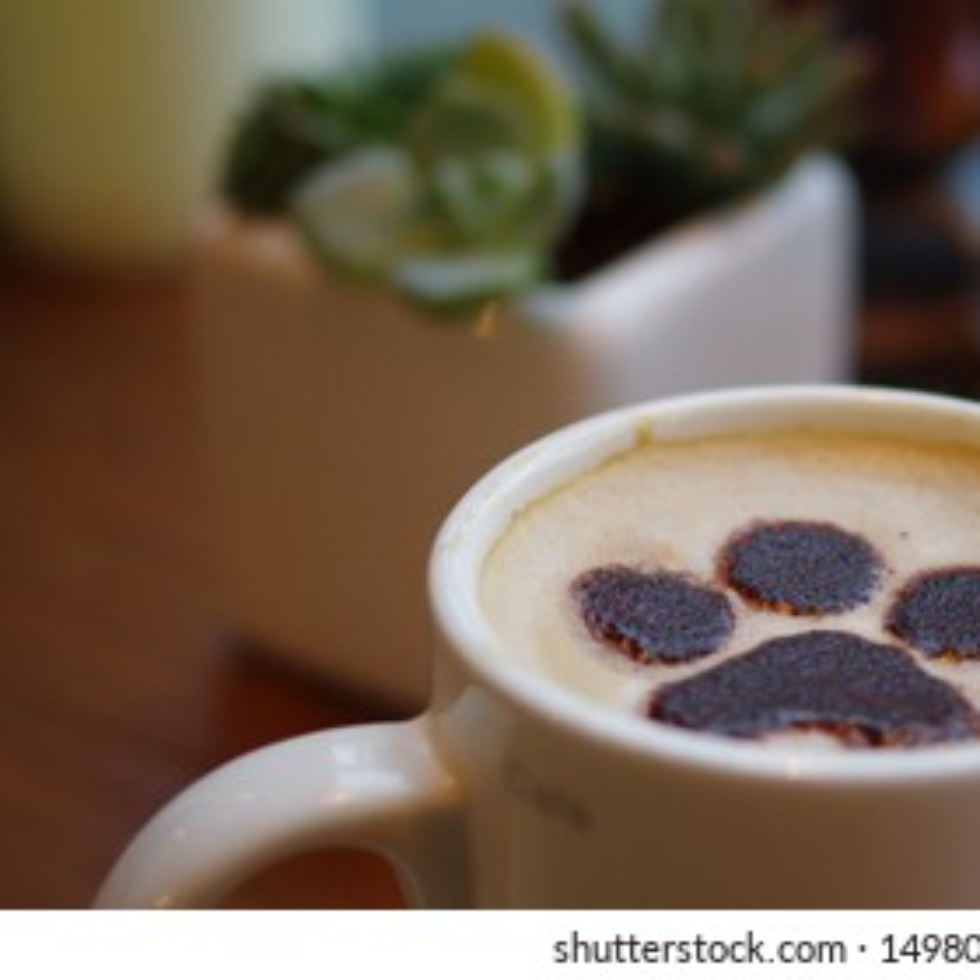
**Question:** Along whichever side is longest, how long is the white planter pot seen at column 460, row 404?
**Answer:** 12.2 cm

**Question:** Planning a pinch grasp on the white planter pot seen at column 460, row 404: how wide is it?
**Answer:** 8.4 cm

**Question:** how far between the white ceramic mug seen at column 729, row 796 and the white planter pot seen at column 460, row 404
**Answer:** 24.0 cm

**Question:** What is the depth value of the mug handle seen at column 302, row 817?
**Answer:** 34.5 cm

